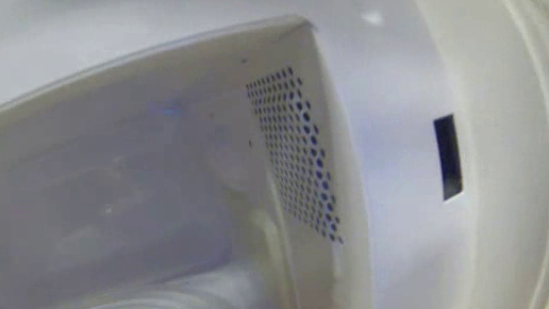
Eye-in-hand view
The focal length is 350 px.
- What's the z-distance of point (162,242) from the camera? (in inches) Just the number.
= 13.2
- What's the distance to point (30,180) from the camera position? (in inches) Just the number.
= 11.3
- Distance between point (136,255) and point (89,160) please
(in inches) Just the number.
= 5.1
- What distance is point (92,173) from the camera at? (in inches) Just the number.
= 12.6
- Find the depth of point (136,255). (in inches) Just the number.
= 13.2
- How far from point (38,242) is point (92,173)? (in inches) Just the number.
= 4.1
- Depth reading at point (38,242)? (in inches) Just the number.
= 11.2
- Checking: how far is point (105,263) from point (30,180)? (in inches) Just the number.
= 5.4
